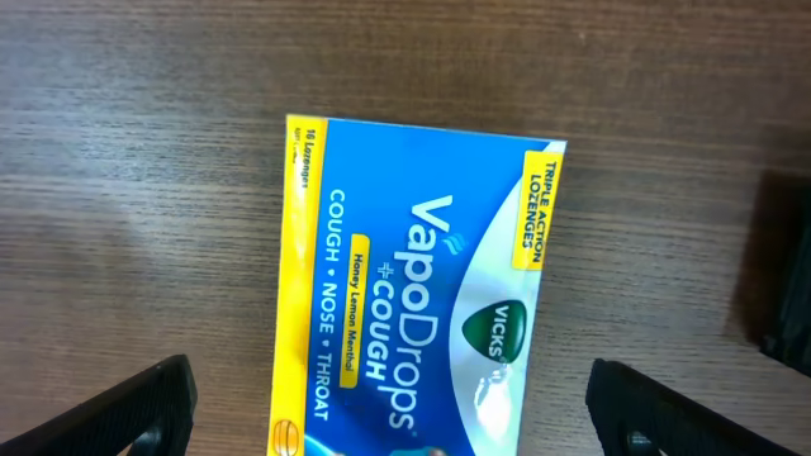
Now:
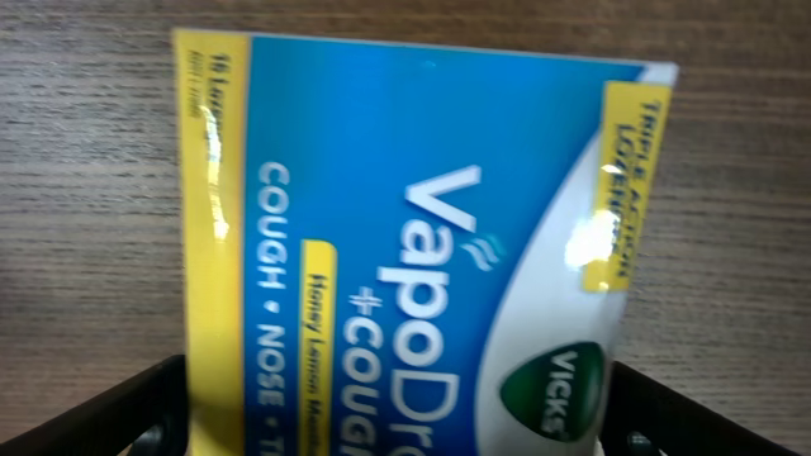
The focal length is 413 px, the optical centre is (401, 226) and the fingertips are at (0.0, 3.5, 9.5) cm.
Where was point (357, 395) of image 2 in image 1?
[378, 328]
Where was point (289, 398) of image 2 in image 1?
[337, 329]
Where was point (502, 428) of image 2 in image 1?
[465, 352]
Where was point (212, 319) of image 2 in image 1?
[295, 279]
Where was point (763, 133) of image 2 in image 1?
[648, 178]
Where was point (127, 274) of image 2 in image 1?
[225, 258]
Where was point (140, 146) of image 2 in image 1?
[241, 174]
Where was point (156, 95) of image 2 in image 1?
[255, 143]
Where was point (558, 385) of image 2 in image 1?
[497, 326]
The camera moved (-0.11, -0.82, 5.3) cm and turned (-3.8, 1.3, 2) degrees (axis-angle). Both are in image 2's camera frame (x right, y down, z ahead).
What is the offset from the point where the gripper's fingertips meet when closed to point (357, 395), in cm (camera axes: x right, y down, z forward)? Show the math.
In image 1: (378, 328)
Lens distortion: small
Corrected for the turn = (378, 328) rotated by (3.8, -1.3, -2) degrees = (372, 300)
Parallax in y = 300 - 395 = -95 px
Pixels from centre = 300 - 226 = 74 px
Depth = (focal length · move down - pixels from centre · move ahead) / parallax = (413 · (-0.82) - 74 · 5.3) / (-95) = (-338.66 - 392.2) / (-95) = -730.86 / (-95) = 7.7 cm
Right of the camera = (x - centre x) · depth / focal length = (357 - 401) · 7.7 / 413 = -0.8 cm
Down from the camera = (y - centre y) · depth / focal length = (395 - 226) · 7.7 / 413 = 3.2 cm
From the fingertips = (right, down, depth) - fingertips = (-0.8, 3.2, 7.7) - (0.0, 3.5, 9.5) = (-0.8, -0.3, -1.8) cm
Between the fingers? maybe
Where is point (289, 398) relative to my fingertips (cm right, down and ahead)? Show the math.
In image 1: (337, 329)
Lens distortion: small
Corrected for the turn = (337, 329) rotated by (3.8, -1.3, -2) degrees = (331, 303)
Parallax in y = 303 - 398 = -95 px
Pixels from centre = 303 - 226 = 77 px
Depth = (focal length · move down - pixels from centre · move ahead) / parallax = (413 · (-0.82) - 77 · 5.3) / (-95) = (-338.66 - 408.1) / (-95) = -746.76 / (-95) = 7.9 cm
Right of the camera = (x - centre x) · depth / focal length = (289 - 401) · 7.9 / 413 = -2.1 cm
Down from the camera = (y - centre y) · depth / focal length = (398 - 226) · 7.9 / 413 = 3.3 cm
From the fingertips = (right, down, depth) - fingertips = (-2.1, 3.3, 7.9) - (0.0, 3.5, 9.5) = (-2.1, -0.2, -1.6) cm
Between the fingers? maybe
